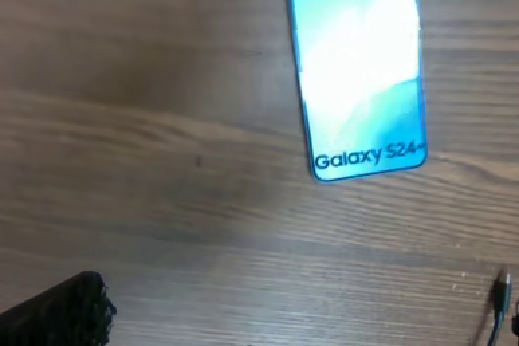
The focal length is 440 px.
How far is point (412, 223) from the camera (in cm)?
29.6
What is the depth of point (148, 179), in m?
0.264
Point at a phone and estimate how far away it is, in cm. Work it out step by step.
Pixel: (354, 42)
Edges: (293, 49), (422, 34)
Size in pixels = sqrt((422 - 293)^2 + (49 - 34)^2) = 130 px
Actual size ≈ 8.1 cm
Depth = focal length * actual size / size in pixels = 440 * 8.1 / 130 = 27.4 cm
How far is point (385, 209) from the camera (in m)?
0.291
